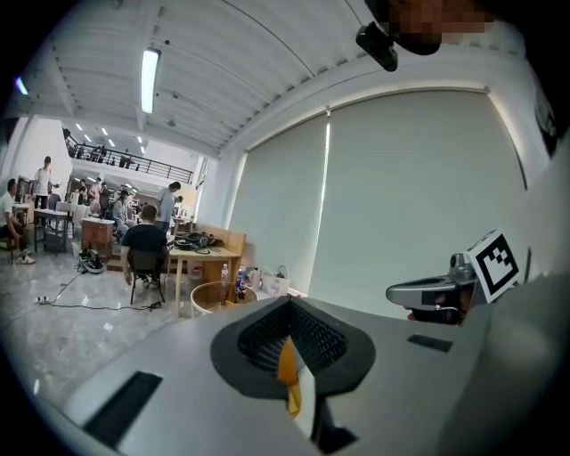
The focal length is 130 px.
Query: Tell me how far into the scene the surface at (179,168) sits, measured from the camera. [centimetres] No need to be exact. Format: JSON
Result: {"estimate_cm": 446}
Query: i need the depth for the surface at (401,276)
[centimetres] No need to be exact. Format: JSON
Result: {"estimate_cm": 71}
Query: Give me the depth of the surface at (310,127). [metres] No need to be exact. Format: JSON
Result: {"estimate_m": 1.40}
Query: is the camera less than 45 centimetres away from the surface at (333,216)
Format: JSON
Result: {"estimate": false}
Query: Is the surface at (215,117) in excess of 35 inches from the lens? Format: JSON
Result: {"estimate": true}
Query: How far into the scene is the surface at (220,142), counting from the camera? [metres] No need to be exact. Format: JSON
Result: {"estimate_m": 2.57}
